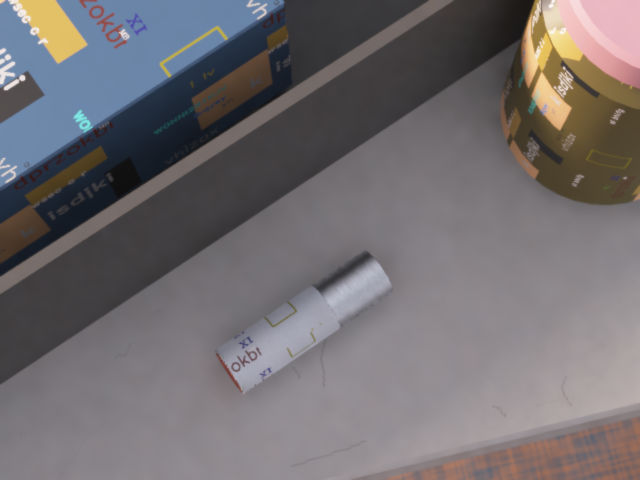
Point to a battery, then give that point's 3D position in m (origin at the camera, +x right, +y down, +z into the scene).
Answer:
(304, 321), at (-0.005, 0.028, 0.401)

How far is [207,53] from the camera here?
0.375 meters

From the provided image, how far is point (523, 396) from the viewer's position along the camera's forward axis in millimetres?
411

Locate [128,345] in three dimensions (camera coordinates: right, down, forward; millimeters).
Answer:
(-69, 38, 416)

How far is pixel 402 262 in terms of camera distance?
427 millimetres

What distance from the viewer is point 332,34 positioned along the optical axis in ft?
1.484

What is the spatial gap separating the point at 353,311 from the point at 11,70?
0.142 m

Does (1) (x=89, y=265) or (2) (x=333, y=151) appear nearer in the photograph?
(1) (x=89, y=265)

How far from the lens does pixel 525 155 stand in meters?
0.424

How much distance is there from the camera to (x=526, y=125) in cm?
40.8

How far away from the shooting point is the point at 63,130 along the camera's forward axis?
36.8 centimetres

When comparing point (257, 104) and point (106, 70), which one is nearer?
point (106, 70)

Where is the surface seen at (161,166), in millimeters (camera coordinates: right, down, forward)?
(-59, -27, 426)

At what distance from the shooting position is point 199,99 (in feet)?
1.307

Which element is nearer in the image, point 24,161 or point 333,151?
point 24,161

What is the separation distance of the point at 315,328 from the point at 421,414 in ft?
0.162

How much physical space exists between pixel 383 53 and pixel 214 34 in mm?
56
